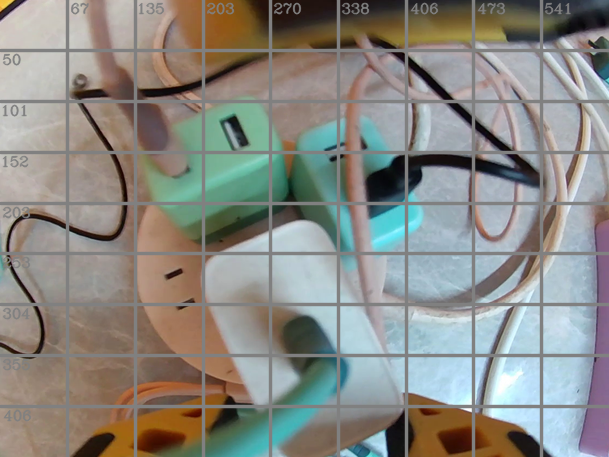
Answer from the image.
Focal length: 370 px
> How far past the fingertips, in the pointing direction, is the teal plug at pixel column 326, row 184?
3.3 cm
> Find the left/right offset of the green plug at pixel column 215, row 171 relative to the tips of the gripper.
left 1.7 cm
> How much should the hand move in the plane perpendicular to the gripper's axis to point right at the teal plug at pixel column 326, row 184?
right 1.4 cm and up 4.6 cm
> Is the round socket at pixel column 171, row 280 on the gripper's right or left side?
left
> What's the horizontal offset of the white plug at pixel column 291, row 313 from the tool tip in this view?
right 0.3 cm
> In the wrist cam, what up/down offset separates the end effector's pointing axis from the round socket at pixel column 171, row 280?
up 0.1 cm
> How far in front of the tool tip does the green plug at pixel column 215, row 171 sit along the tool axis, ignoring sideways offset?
3.1 cm
